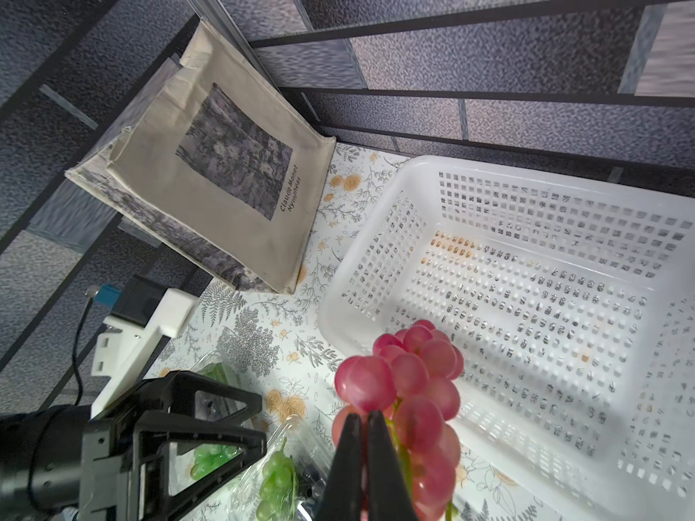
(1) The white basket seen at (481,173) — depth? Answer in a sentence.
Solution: The depth of the white basket seen at (481,173) is 347 millimetres.
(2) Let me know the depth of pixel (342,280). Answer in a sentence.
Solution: From the viewpoint of this photo, pixel (342,280) is 372 millimetres away.
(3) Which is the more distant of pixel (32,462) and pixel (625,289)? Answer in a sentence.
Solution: Between pixel (32,462) and pixel (625,289), the greater distance from the camera belongs to pixel (625,289).
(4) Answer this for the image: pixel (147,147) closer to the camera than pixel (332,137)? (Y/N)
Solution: Y
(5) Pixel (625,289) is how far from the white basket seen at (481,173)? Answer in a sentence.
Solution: The direct distance between the white basket seen at (481,173) and pixel (625,289) works out to 200 millimetres.
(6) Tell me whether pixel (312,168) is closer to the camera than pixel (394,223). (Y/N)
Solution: N
